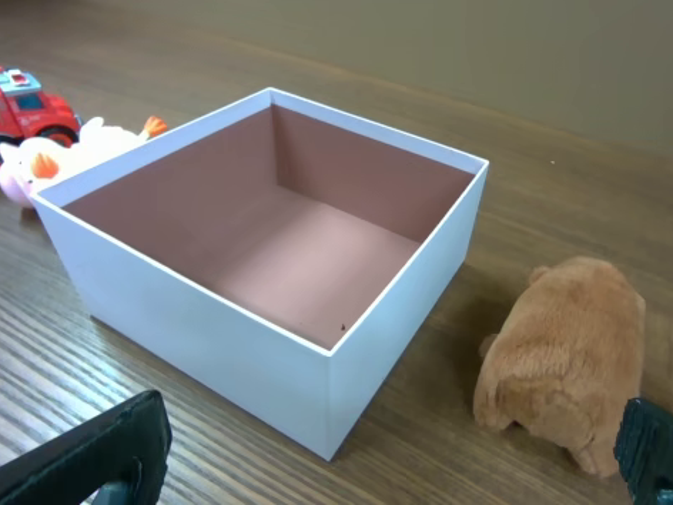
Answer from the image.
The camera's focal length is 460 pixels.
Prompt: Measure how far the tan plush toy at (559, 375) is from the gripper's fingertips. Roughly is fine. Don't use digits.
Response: fifteen centimetres

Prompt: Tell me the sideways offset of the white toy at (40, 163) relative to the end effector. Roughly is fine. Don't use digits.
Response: left by twenty-seven centimetres

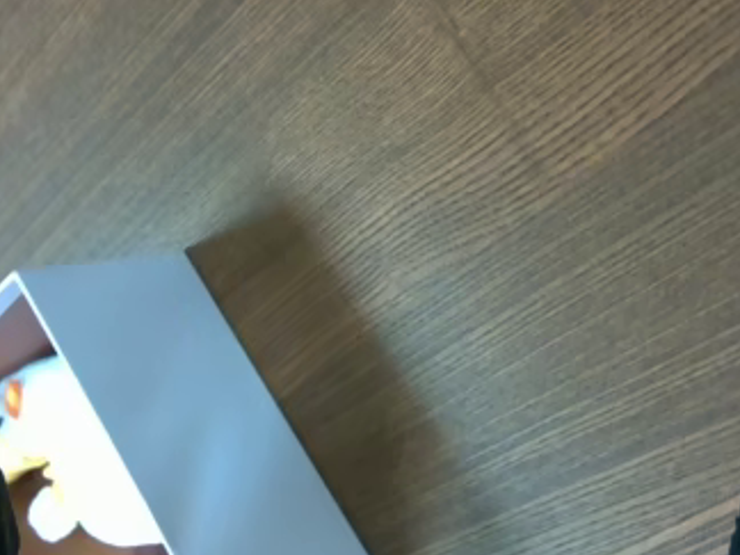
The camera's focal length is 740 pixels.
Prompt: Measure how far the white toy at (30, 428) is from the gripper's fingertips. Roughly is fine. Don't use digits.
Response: twenty-six centimetres

